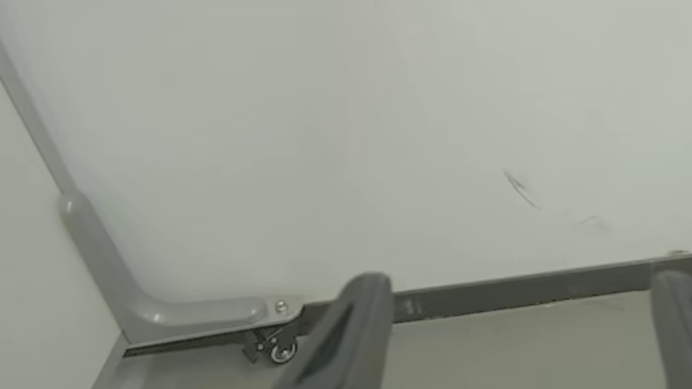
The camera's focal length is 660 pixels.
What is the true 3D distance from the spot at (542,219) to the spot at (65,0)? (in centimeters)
55.8
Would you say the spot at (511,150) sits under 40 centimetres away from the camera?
no
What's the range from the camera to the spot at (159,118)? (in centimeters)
80.5
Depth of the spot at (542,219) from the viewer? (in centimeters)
79.6
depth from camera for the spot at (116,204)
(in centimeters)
86.8
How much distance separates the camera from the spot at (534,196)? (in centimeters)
78.2
